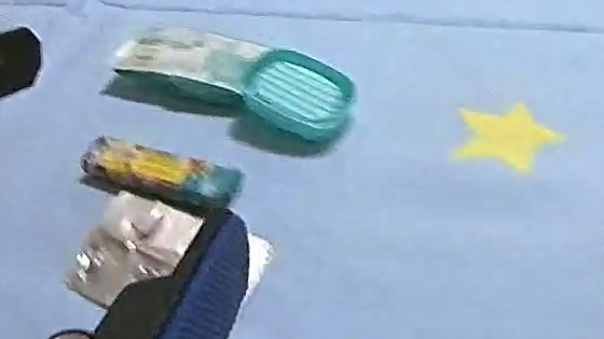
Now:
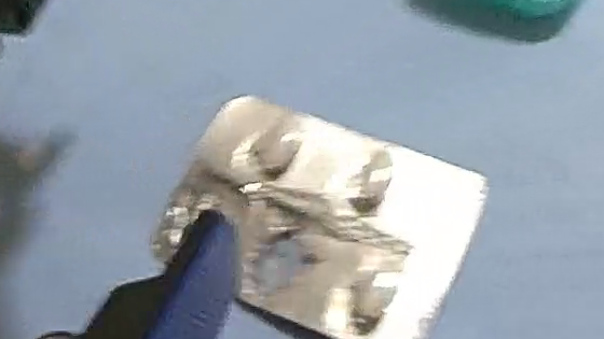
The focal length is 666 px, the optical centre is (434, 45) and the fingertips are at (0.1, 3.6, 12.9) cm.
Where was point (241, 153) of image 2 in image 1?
[125, 223]
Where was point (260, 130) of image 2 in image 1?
[136, 211]
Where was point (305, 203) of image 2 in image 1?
[163, 254]
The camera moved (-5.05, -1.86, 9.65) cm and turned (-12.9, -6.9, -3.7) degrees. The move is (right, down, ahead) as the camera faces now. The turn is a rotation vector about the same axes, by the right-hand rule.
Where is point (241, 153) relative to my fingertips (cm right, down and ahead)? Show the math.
In image 1: (125, 223)
Lens distortion: too large to triangulate
Depth ≈ 18.1 cm
Right of the camera ≈ -5.5 cm
Down from the camera ≈ 3.1 cm
Offset = (right, down, depth) − fingertips = (-5.5, 3.1, 18.1) − (0.1, 3.6, 12.9) = (-5.6, -0.5, 5.2) cm
If I closed now, would that point be between the fingertips? no
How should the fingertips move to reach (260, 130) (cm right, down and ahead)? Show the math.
In image 1: (136, 211)
Lens distortion: too large to triangulate
Depth ≈ 18.5 cm
Right of the camera ≈ -5.0 cm
Down from the camera ≈ 2.4 cm
Offset = (right, down, depth) − fingertips = (-5.0, 2.4, 18.5) − (0.1, 3.6, 12.9) = (-5.1, -1.2, 5.6) cm
If I closed now, would that point be between the fingertips? no
